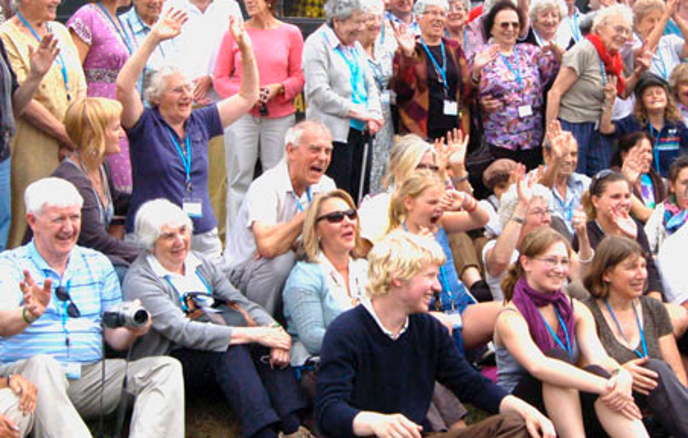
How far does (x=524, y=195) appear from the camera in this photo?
6126 mm

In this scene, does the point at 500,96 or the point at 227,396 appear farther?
the point at 500,96

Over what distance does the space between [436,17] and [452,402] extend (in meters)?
2.95

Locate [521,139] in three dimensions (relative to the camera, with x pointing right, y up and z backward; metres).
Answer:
(1.13, 0.51, -7.92)

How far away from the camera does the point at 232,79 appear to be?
7.74 metres

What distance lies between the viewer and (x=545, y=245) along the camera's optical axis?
17.7 ft

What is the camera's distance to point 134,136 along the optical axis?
21.0 feet

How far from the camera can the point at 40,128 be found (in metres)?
6.36

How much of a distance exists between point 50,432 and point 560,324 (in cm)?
217

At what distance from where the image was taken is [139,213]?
5.68 m

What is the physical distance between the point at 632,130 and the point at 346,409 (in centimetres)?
385

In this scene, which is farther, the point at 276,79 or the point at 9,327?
the point at 276,79

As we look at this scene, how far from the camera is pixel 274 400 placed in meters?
5.65

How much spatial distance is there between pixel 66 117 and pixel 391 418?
2397mm

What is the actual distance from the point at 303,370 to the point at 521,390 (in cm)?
101

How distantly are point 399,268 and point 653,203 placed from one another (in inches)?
123

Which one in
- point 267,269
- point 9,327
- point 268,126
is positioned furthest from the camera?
point 268,126

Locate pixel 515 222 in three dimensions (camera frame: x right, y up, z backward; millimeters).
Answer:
(854, -20, -6192)

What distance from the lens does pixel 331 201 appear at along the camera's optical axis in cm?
583

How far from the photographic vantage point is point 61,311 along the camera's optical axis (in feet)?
17.6

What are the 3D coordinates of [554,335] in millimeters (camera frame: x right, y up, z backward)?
(927, -514, -5469)

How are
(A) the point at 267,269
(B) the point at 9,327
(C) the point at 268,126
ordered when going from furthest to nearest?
(C) the point at 268,126 > (A) the point at 267,269 > (B) the point at 9,327
